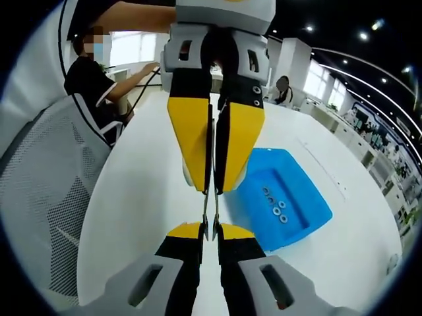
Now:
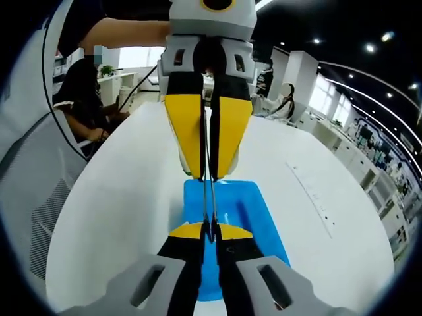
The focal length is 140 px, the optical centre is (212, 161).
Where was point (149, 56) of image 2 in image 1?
[141, 51]
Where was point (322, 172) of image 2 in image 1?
[327, 149]
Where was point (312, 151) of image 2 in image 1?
[315, 131]
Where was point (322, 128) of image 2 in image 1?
[318, 112]
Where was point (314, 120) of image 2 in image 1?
[310, 104]
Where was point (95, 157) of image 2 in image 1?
[119, 142]
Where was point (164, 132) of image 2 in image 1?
hidden
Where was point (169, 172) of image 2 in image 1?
hidden
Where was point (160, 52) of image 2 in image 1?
[152, 46]
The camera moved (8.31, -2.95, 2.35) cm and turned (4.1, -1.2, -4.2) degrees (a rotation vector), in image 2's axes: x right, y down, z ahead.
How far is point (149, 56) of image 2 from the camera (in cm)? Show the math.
Same point in image 1: (141, 51)
Lens distortion: too large to triangulate
Depth by eye ~ 301.8 cm
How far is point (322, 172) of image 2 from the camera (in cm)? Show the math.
Same point in image 1: (327, 149)
Lens distortion: too large to triangulate
Depth by eye ~ 43.2 cm
